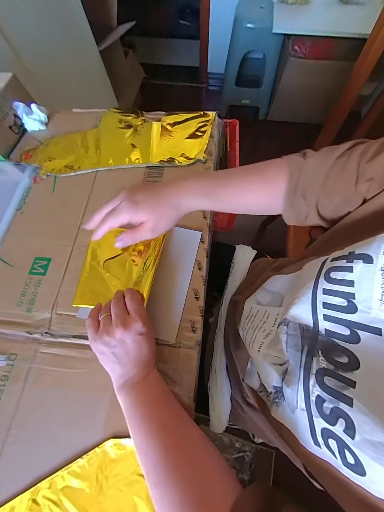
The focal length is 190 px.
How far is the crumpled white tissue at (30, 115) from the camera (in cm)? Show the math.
Edges: (16, 112), (49, 112)
True span ≈ 7.8 cm
Apparent span = 49 - 16 = 33 px
Depth = focal length · true span / apparent span = 190 · 7.8 / 33 = 44.9 cm
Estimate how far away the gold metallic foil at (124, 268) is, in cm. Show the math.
Edges: (72, 305), (164, 235)
True span ≈ 19.6 cm
Apparent span = √((164 - 72)² + (305 - 235)²) = 116 px
Depth = focal length · true span / apparent span = 190 · 19.6 / 116 = 32.1 cm
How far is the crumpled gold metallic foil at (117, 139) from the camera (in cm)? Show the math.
Edges: (25, 151), (210, 136)
True span ≈ 41.6 cm
Apparent span = √((210 - 25)² + (151 - 136)²) = 186 px
Depth = focal length · true span / apparent span = 190 · 41.6 / 186 = 42.5 cm
